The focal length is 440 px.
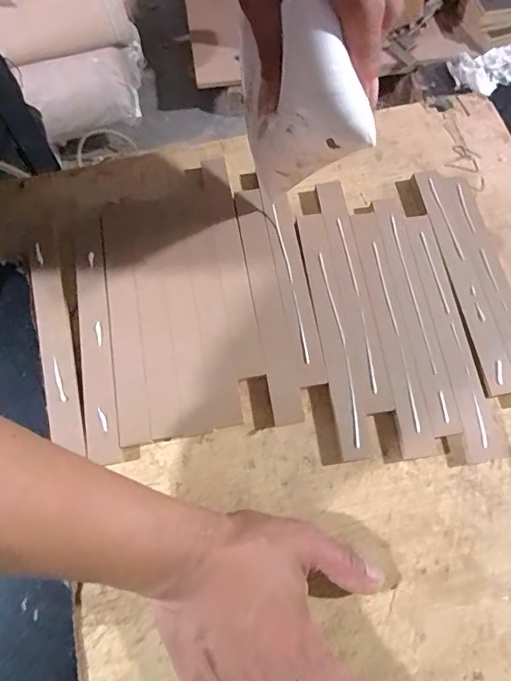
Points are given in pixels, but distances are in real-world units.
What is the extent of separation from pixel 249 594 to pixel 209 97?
144.0cm

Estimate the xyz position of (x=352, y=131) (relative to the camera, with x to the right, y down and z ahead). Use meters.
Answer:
(0.046, -0.098, 0.206)

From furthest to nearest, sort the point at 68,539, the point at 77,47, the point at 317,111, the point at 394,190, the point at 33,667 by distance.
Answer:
1. the point at 77,47
2. the point at 394,190
3. the point at 33,667
4. the point at 317,111
5. the point at 68,539

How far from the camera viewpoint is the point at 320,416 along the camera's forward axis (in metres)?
0.295

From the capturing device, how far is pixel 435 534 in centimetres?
27.2

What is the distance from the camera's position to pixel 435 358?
0.983 feet

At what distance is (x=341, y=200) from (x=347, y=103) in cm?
13.8

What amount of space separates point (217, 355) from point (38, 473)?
0.144 meters

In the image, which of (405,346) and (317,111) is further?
(405,346)

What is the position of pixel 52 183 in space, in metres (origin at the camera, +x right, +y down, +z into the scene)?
(-0.163, -0.126, 0.351)

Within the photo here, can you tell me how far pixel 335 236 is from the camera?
1.085 ft

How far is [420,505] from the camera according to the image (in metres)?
0.278

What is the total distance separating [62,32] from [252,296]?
1169 millimetres

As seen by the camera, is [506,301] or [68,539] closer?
[68,539]

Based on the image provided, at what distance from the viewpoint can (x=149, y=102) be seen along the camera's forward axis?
140.5cm

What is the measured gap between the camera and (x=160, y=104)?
55.83 inches

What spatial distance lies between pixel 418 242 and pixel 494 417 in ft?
0.449

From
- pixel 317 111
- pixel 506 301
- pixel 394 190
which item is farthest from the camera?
pixel 394 190

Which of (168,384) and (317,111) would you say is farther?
(168,384)

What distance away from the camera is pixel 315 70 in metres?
0.209

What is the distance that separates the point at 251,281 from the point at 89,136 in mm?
1123

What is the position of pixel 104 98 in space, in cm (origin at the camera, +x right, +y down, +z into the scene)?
(-37.5, -59.9, 108.3)

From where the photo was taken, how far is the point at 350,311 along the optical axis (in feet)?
1.020
